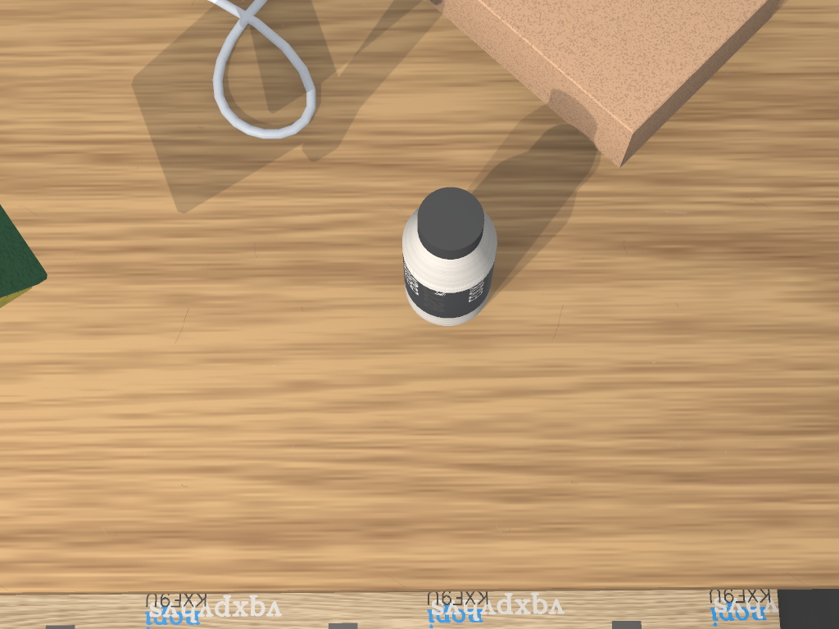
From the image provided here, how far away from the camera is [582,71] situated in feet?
2.05

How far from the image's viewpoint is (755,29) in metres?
0.67

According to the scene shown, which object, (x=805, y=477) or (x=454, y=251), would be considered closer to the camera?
(x=454, y=251)

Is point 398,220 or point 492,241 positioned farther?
point 398,220

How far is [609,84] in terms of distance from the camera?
622 mm

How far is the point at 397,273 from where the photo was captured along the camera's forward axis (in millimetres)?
645

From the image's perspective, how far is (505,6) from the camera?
2.083 feet

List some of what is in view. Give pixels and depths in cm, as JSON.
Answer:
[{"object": "bottle", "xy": [448, 257], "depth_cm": 55.2}]

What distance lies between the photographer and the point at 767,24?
68.2cm

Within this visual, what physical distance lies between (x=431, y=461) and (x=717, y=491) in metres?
0.14

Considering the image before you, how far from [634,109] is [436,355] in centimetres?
16.0

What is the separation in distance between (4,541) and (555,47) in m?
0.37

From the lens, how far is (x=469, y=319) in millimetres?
636

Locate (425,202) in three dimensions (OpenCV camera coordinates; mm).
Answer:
(3, -50, 548)

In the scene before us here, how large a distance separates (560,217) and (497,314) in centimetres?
6.3

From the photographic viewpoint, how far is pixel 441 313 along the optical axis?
61.4 cm

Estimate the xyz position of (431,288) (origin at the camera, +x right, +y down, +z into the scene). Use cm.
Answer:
(0.6, -1.2, 57.9)

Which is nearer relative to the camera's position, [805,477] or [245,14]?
[805,477]
